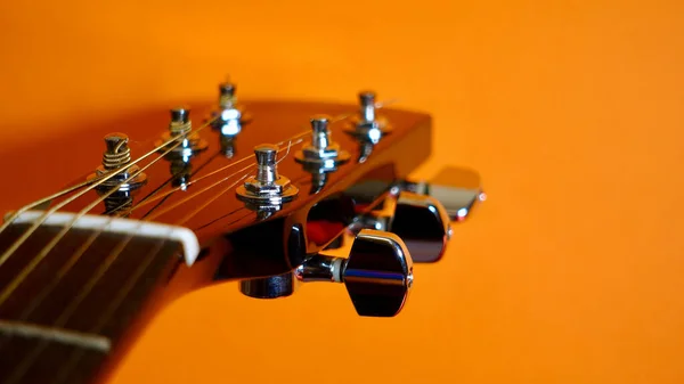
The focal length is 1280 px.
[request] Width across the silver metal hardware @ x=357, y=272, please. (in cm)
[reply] 1.8 centimeters
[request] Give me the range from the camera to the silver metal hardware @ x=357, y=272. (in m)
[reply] 0.299 meters
